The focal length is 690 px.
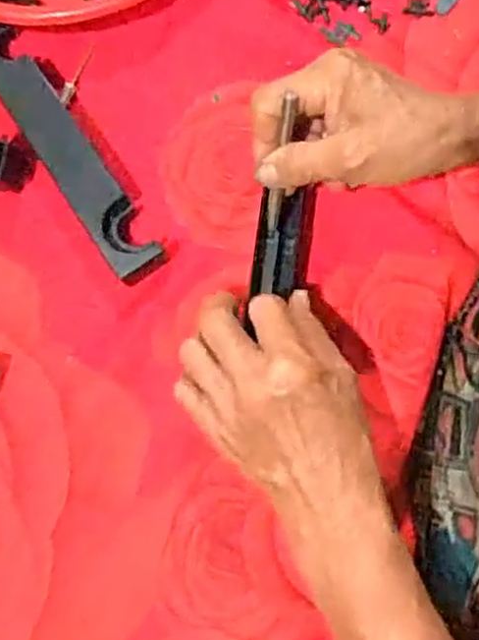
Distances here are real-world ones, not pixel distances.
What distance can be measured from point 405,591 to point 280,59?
305mm

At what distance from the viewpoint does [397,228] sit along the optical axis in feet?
1.292

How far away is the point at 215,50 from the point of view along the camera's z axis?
42.6 cm

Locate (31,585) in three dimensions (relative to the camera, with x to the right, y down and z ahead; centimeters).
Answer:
(-10.5, 13.2, 39.2)

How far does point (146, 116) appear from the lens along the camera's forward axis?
0.423 m

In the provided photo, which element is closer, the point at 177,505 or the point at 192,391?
the point at 192,391

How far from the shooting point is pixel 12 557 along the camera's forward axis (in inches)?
15.62

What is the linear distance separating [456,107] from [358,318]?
133mm

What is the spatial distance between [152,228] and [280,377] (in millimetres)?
142

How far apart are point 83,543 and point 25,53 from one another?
0.290m

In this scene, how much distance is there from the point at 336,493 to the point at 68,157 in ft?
0.786

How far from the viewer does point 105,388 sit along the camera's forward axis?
1.337 ft

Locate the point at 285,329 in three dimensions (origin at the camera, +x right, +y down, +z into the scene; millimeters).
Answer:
(23, 3, 337)

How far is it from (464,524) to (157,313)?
0.678 feet

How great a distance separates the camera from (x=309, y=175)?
33.9 centimetres

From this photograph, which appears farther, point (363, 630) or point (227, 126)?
point (227, 126)

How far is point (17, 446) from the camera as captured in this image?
40.9 cm

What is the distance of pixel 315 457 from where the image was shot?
1.075ft

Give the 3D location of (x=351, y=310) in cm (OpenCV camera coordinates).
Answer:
(6.6, -0.7, 39.9)

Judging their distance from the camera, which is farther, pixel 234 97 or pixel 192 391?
pixel 234 97

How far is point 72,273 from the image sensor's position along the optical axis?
0.416 m
